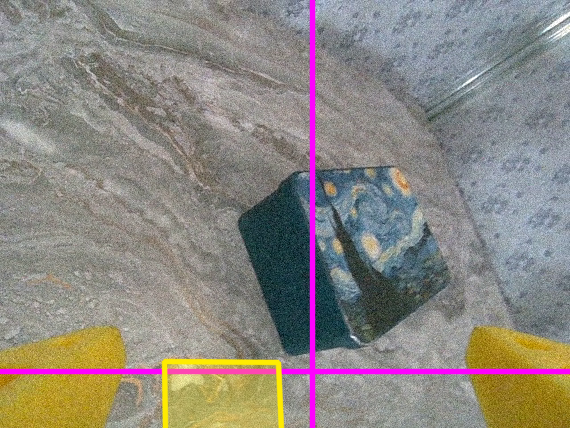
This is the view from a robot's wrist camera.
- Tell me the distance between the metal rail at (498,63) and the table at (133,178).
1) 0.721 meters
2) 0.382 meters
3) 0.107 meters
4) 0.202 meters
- 1
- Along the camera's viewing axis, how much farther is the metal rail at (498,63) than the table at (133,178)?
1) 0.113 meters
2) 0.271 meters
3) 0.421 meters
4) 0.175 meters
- 3
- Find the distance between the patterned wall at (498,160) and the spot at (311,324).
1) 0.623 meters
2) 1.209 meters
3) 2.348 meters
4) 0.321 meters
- 1
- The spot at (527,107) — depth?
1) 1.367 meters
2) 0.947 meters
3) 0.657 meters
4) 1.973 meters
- 3
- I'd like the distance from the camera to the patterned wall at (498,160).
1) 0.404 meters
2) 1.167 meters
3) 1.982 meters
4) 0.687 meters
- 4
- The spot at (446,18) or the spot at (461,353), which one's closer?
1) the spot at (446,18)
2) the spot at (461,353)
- 2
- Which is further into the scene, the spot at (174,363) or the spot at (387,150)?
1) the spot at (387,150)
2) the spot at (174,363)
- 1
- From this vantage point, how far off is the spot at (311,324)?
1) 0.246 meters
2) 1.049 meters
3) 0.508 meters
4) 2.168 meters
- 1
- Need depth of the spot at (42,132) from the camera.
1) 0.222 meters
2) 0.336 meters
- 1
